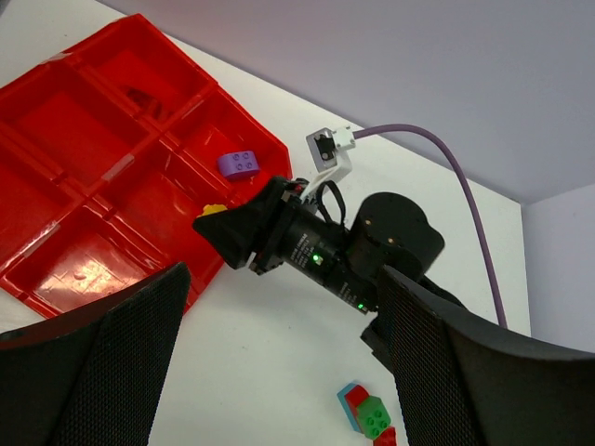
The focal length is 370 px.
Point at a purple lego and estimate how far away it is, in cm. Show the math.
Position in the image: (240, 164)
Edge pixels: (235, 152), (241, 178)
Size in the image = √((241 - 235)² + (178 - 152)²) = 27 px
Actual size ≈ 4.0 cm
Distance = focal length × actual size / size in the image = 370 × 4.0 / 27 = 54.8 cm
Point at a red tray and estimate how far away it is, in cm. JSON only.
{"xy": [116, 129], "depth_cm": 48.6}
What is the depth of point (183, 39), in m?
0.60
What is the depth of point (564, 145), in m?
0.71
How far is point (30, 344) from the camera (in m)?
0.07
